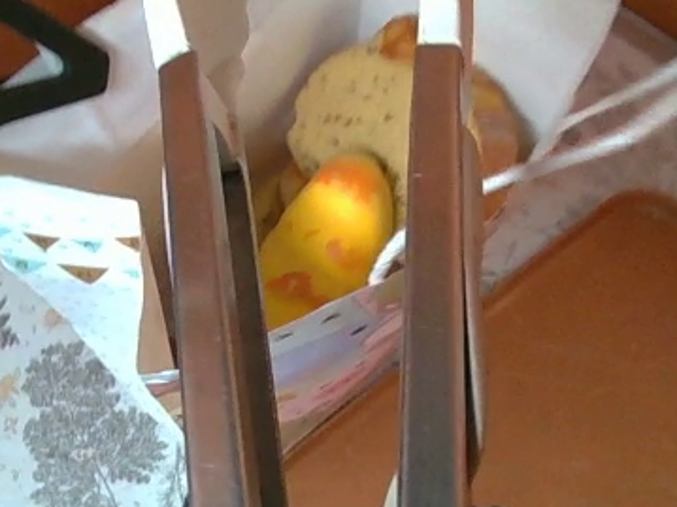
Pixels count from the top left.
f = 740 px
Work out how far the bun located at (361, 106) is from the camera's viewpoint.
33.9 cm.

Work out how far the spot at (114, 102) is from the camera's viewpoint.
26.5 cm.

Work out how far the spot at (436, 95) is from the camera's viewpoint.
10.5 cm.

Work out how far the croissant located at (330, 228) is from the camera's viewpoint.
32.1 cm.

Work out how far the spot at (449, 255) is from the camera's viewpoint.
9.3 cm.

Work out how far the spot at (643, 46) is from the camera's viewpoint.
58.8 cm.

